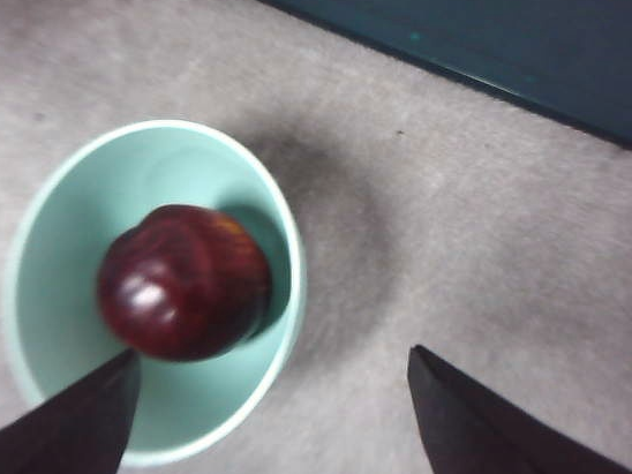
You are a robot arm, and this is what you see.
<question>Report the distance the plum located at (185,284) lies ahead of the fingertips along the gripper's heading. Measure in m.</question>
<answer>0.050 m</answer>
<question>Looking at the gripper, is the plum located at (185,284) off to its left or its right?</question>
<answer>left</answer>
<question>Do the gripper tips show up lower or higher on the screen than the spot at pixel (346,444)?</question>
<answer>higher</answer>
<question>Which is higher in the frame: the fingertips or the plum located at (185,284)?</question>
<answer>the plum located at (185,284)</answer>
